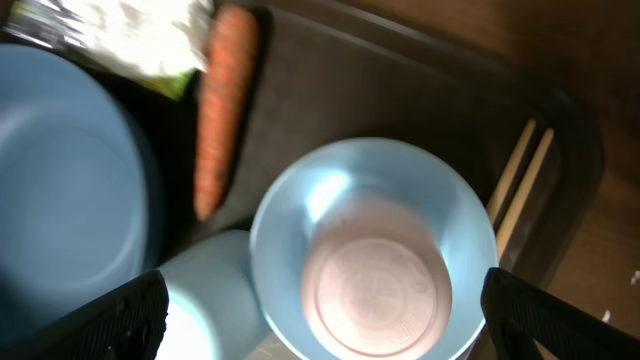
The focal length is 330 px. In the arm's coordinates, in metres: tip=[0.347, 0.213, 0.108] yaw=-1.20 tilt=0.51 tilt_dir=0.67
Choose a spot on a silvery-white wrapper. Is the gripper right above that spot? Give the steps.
Silvery-white wrapper: pixel (141, 36)
Spot straight below the gripper: (328, 276)
Offset right in the image ≈ -0.130 m
Offset up in the image ≈ 0.132 m
Image right, in the arm's axes = (cos(yaw), sin(yaw)) = (cos(-1.20), sin(-1.20)) = (0.362, -0.932)
Image up, in the arm's axes = (-sin(yaw), cos(yaw)) = (0.932, 0.362)
Move = offset right × image right + offset up × image up = -0.130 × (0.362, -0.932) + 0.132 × (0.932, 0.362) = (0.076, 0.169) m
New position = tip + move = (0.347, 0.213) + (0.076, 0.169) = (0.423, 0.382) m
Length of the move = √(0.076² + 0.169²) = 0.185 m
Lined up (within 0.02 m)? 0.185 ≥ 0.02, so no
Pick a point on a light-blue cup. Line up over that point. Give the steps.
Light-blue cup: pixel (383, 166)
Spot straight below the gripper: (328, 276)
Offset right in the image ≈ 0.022 m
Offset up in the image ≈ 0.045 m
Image right, in the arm's axes = (cos(yaw), sin(yaw)) = (cos(-1.20), sin(-1.20)) = (0.362, -0.932)
Image up, in the arm's axes = (-sin(yaw), cos(yaw)) = (0.932, 0.362)
Move = offset right × image right + offset up × image up = 0.022 × (0.362, -0.932) + 0.045 × (0.932, 0.362) = (0.050, -0.004) m
New position = tip + move = (0.347, 0.213) + (0.050, -0.004) = (0.397, 0.209) m
Length of the move = √(0.050² + (-0.004)²) = 0.050 m
Lined up before moving (within 0.02 m)? 0.050 ≥ 0.02, so no
